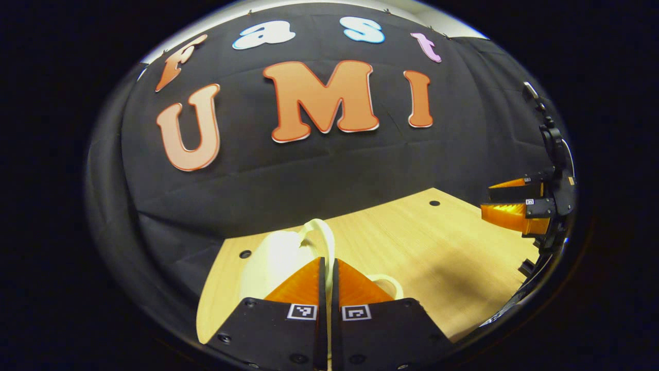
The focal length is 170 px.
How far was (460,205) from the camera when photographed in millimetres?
609

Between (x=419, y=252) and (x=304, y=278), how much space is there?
0.504m

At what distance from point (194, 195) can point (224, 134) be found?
0.299 metres

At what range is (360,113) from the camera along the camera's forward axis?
20.04 inches

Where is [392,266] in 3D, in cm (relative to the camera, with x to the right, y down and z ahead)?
(19.8, 27.3, 43.1)

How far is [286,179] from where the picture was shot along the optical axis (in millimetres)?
554

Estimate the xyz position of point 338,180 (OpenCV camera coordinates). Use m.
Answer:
(0.037, -0.036, 0.609)

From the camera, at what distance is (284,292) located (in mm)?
77

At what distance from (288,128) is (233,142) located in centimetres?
18.9

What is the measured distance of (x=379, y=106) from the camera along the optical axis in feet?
1.718

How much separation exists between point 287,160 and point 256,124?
17.1 cm

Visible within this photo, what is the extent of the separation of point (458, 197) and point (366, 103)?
854mm

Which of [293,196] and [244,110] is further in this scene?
[293,196]

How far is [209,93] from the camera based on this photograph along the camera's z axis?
0.353 m

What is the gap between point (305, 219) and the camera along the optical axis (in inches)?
25.53

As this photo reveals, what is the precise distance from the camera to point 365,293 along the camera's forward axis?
7.7cm

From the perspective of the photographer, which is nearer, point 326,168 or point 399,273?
point 399,273

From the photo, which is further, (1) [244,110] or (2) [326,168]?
(2) [326,168]

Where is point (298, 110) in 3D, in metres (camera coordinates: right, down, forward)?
(-0.095, -0.278, 0.459)

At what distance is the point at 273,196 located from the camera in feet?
1.874

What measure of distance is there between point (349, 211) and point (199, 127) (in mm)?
691
